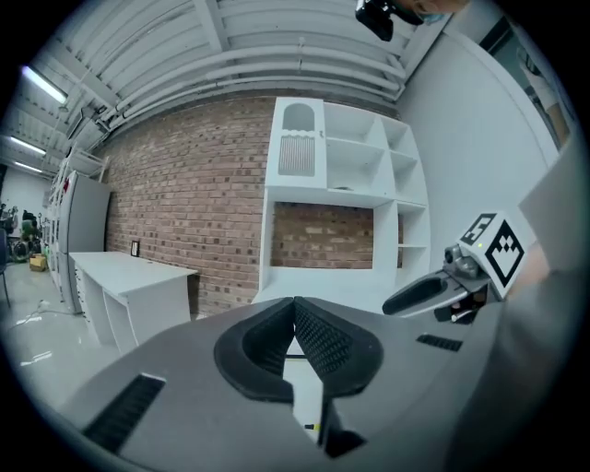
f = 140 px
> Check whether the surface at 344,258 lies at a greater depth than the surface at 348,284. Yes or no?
yes
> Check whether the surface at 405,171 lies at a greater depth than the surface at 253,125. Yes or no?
no
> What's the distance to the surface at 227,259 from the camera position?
37.3 inches
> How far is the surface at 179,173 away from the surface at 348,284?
62.9 inches
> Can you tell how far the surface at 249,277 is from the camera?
37.2 inches
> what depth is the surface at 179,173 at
38.0 inches
